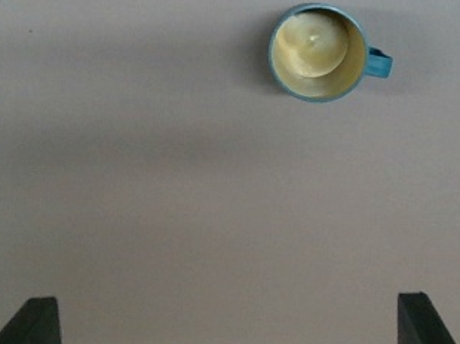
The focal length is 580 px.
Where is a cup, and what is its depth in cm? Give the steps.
Pixel: (319, 54)
Edge pixels: (271, 71), (363, 32)
Apparent span = √((363 - 271)² + (71 - 32)²) = 100 px
Physical span ≈ 9.2 cm
Depth = focal length × physical span / apparent span = 580 × 9.2 / 100 = 53.4 cm
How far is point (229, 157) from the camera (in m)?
0.589
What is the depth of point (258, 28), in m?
0.560
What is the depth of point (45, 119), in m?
0.585
